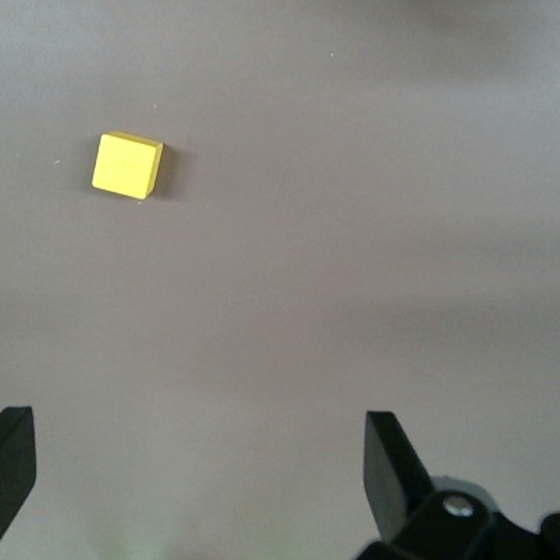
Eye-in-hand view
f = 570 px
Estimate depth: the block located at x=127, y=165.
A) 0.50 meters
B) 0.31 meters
A) 0.50 meters

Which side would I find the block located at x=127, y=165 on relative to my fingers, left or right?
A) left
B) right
A) left

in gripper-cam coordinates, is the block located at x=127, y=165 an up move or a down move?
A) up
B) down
A) up

